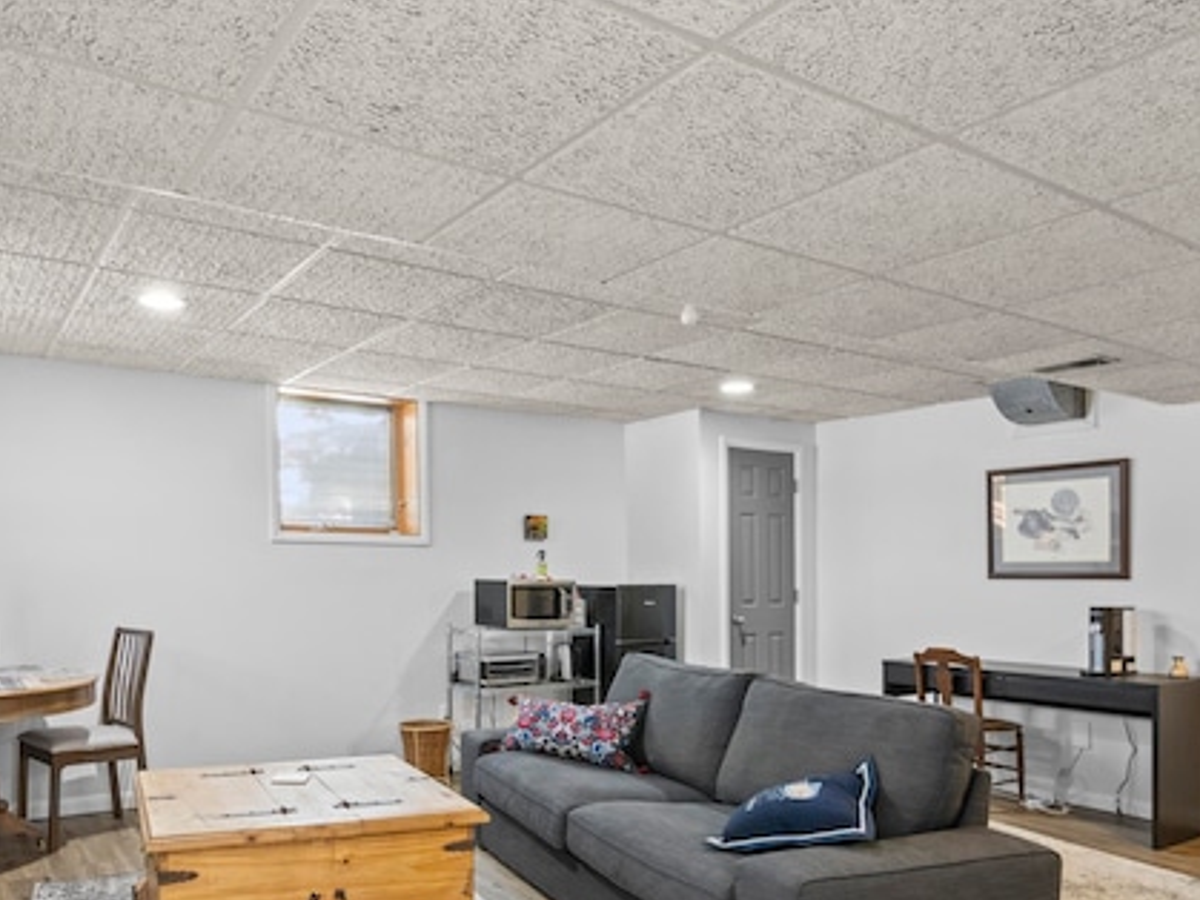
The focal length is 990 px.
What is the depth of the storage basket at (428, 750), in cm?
567.2
